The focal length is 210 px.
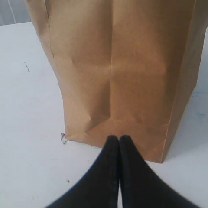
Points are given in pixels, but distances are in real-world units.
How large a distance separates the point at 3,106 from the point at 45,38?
18.9 cm

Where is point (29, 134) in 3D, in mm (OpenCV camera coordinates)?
(-114, 47, 338)

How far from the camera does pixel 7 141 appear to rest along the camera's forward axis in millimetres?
326

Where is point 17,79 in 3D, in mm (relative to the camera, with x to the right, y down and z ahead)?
(-178, -52, 453)

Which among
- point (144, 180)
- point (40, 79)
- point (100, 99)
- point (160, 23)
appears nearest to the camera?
point (144, 180)

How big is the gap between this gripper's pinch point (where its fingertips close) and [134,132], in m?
0.16

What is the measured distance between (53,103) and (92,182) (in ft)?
1.09

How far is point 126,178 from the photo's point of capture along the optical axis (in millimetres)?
78

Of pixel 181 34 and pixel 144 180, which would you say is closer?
pixel 144 180

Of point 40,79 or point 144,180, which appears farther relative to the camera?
point 40,79

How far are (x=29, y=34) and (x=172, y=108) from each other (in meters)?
0.53

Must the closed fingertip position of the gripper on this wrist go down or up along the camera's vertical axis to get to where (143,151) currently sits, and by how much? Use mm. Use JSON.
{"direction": "down", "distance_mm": 37}

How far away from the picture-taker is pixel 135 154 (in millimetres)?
94

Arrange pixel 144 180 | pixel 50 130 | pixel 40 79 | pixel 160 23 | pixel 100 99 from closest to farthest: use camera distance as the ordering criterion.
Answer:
pixel 144 180 < pixel 160 23 < pixel 100 99 < pixel 50 130 < pixel 40 79

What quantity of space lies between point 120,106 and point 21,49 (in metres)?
0.40

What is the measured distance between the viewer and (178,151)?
1.020 feet

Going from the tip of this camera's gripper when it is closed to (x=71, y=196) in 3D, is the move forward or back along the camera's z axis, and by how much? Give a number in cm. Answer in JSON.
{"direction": "back", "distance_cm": 5.4}

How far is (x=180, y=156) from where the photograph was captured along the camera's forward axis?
1.002ft

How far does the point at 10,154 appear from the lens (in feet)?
1.01

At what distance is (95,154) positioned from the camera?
11.57 inches

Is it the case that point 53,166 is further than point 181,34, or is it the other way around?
point 53,166

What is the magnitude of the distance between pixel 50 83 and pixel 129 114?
231mm

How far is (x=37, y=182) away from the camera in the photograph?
0.28 metres

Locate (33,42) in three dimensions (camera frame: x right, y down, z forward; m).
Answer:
(-0.192, -0.167, 0.588)

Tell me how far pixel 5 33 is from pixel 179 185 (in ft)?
2.00

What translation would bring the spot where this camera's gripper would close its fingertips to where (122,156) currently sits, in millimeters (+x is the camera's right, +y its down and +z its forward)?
(0, -4, -28)

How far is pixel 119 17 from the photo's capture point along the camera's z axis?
0.21 meters
